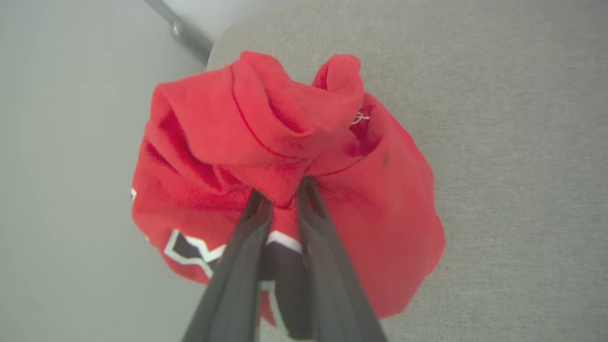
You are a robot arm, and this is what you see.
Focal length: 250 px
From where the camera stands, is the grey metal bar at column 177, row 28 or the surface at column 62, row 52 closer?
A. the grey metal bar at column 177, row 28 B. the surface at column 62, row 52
B

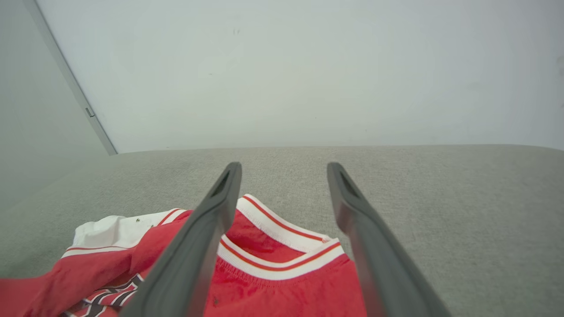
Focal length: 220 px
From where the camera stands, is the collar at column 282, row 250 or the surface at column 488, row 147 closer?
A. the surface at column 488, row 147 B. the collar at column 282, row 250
B

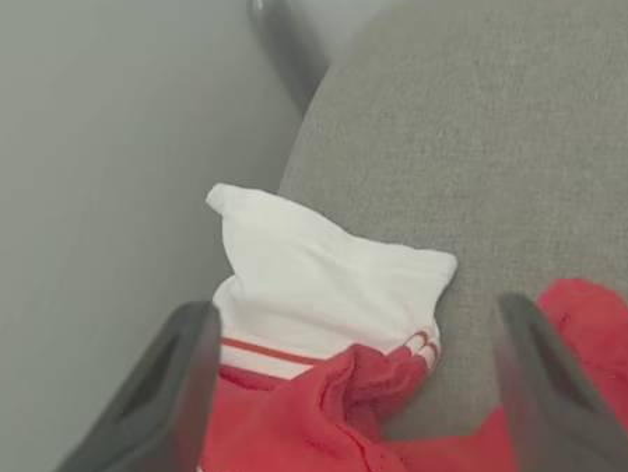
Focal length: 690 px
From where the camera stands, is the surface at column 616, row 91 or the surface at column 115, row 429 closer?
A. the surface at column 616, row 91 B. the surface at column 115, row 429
B

